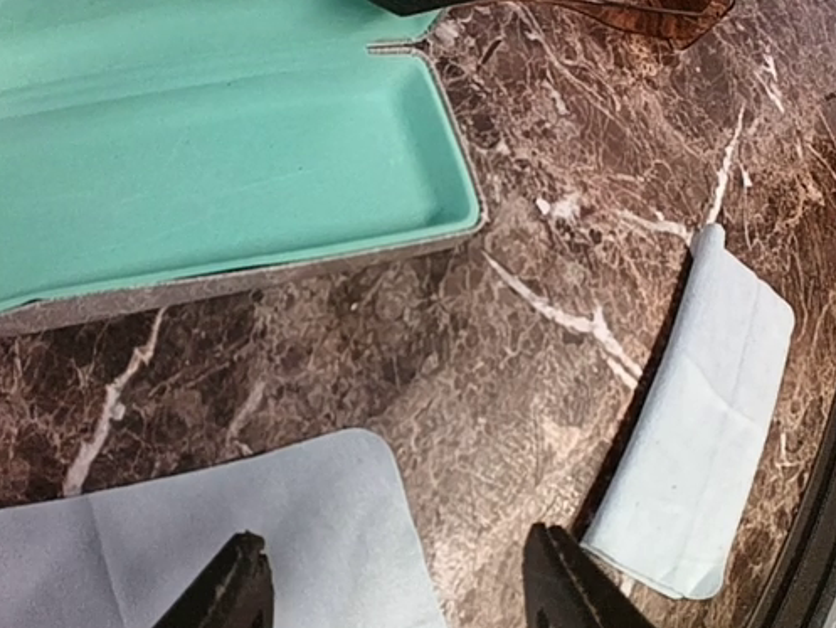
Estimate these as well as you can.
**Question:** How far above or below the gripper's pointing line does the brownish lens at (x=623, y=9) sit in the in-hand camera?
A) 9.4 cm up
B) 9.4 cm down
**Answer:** A

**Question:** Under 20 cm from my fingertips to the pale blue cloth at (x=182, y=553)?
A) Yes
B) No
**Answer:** A

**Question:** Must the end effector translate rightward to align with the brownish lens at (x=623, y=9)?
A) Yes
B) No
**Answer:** A

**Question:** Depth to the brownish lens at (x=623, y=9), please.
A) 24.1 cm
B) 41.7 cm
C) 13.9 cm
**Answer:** A

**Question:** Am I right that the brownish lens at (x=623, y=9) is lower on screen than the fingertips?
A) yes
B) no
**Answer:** B

